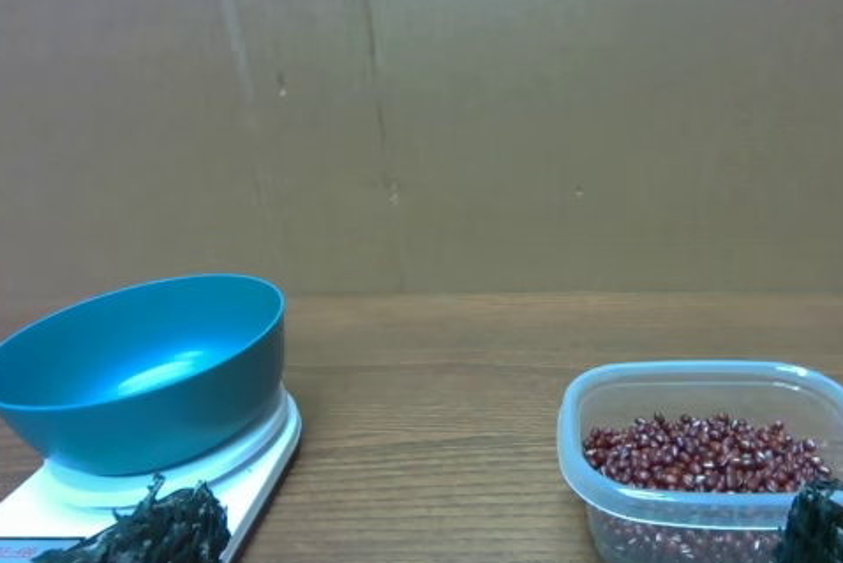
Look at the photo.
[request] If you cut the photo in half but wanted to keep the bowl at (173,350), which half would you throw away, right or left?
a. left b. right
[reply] b.
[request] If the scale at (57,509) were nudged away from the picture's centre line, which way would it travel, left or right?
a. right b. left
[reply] b.
